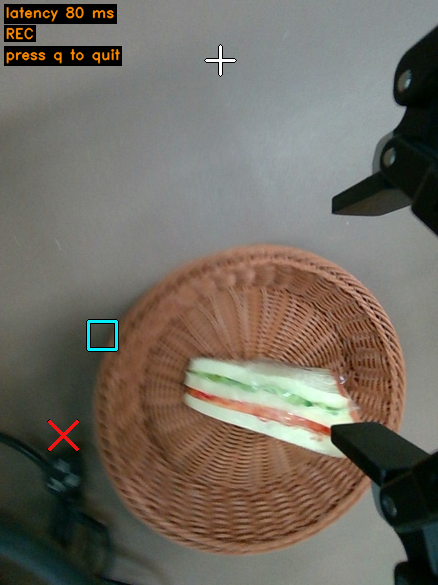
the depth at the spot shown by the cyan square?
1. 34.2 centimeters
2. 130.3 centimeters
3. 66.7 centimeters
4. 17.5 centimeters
1
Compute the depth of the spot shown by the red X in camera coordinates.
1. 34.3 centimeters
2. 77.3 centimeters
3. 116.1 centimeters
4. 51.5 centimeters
1
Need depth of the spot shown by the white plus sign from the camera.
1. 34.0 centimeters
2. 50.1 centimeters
1
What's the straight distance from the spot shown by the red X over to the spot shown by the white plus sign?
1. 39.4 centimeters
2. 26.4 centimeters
1
